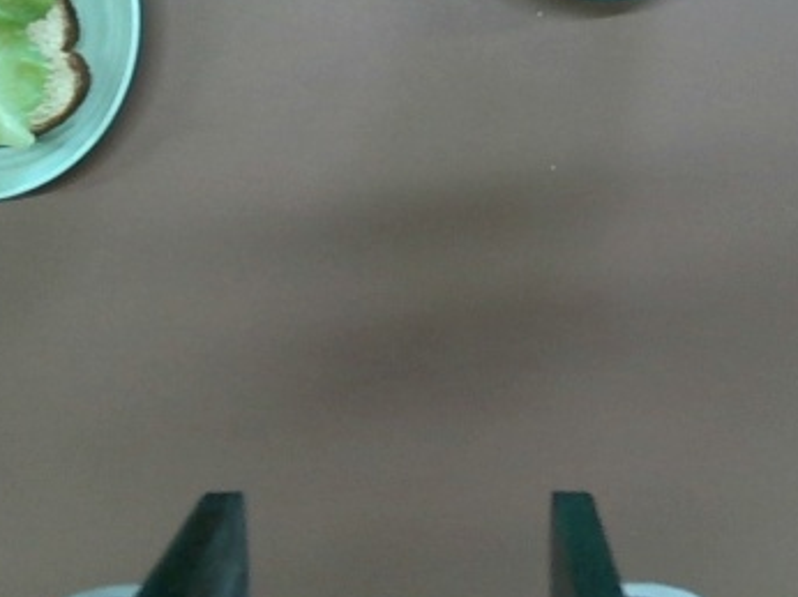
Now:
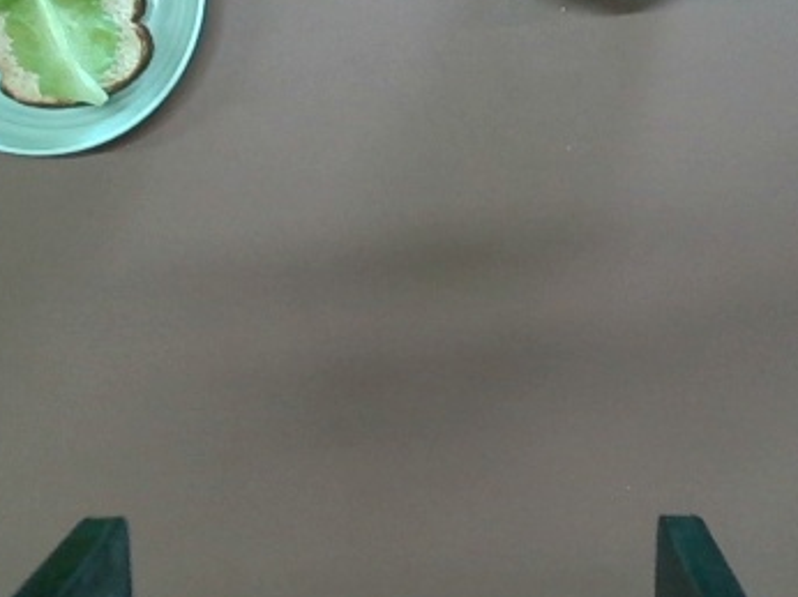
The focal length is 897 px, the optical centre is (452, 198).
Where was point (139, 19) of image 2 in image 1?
[72, 47]
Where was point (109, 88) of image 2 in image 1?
[40, 126]
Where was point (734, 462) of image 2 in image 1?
[749, 501]
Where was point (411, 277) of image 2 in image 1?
[386, 316]
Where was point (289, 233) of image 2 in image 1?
[250, 273]
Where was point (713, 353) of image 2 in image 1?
[722, 386]
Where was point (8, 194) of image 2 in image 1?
out of view
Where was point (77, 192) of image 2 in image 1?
[19, 237]
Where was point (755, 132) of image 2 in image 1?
[761, 141]
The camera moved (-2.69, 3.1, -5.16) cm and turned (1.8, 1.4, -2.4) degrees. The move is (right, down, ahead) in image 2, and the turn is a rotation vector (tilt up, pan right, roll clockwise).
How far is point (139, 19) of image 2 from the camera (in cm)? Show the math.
Same point in image 1: (72, 47)
Lens distortion: small
Corrected for the turn = (72, 47) rotated by (-1.8, -1.4, 2.4) degrees = (54, 58)
Disparity in x = 54 - 139 = -85 px
Pixels from centre = 54 - 452 = -398 px
Depth = (focal length * move right - pixels from centre * move ahead) / disparity = (897 * (-2.69) - (-398) * (-5.16)) / (-85) = (-2412.93 - 2053.68) / (-85) = -4466.61 / (-85) = 52.5 cm
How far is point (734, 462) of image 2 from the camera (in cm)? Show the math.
Same point in image 1: (749, 501)
Lens distortion: small
Corrected for the turn = (749, 501) rotated by (-1.8, -1.4, 2.4) degrees = (715, 542)
Disparity in y = 542 - 462 = 80 px
Pixels from centre = 542 - 198 = 344 px
Depth = (focal length * move down - pixels from centre * move ahead) / disparity = (897 * 3.1 - 344 * (-5.16)) / 80 = (2780.7 - (-1775.04)) / 80 = 4555.74 / 80 = 56.9 cm
